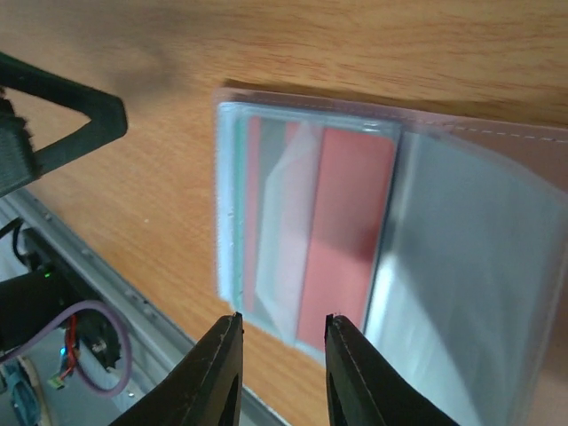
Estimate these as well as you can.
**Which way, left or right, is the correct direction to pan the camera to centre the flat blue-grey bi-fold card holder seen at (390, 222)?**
Right.

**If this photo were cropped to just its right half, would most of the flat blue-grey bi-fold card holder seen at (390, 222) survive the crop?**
Yes.

